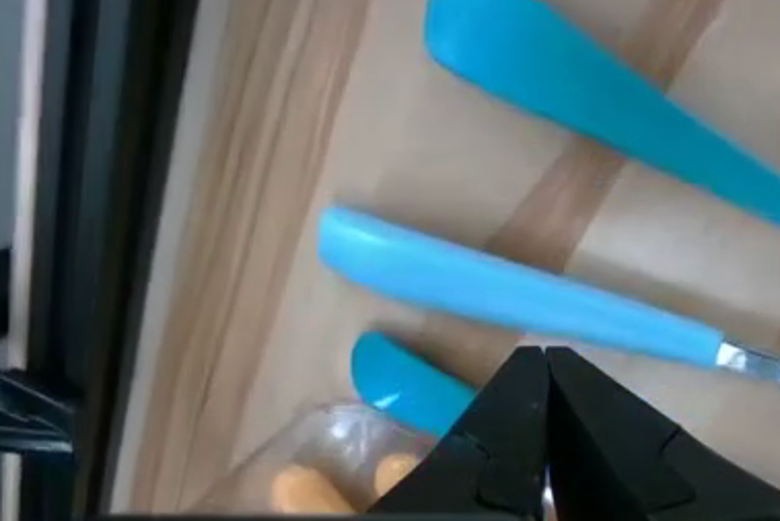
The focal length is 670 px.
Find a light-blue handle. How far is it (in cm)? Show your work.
Pixel: (433, 274)
Edge pixels: (320, 236), (713, 363)
Size in the image = sqrt((713 - 320)^2 + (363 - 236)^2) = 413 px
True size ≈ 8.6 cm
Depth = focal length * true size / size in the image = 670 * 8.6 / 413 = 14.0 cm
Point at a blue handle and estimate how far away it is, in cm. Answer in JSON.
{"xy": [420, 394], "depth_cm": 15.6}
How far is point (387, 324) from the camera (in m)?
0.156
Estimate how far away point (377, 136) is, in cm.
13.7
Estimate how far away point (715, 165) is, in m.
0.116
